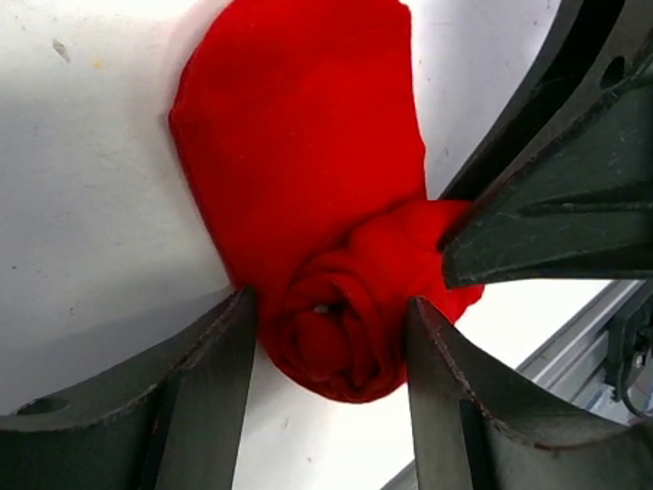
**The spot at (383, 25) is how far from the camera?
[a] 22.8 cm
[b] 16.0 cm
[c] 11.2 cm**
[b]

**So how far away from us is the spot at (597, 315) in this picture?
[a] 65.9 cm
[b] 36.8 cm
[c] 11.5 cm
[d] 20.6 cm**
[b]

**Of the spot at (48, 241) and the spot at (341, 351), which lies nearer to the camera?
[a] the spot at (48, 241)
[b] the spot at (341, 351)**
[a]

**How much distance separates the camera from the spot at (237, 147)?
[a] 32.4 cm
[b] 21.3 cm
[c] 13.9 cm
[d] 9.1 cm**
[c]

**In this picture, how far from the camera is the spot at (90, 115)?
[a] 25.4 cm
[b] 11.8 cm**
[b]

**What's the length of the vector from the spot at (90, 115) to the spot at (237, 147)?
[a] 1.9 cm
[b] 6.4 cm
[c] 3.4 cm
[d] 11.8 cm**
[c]

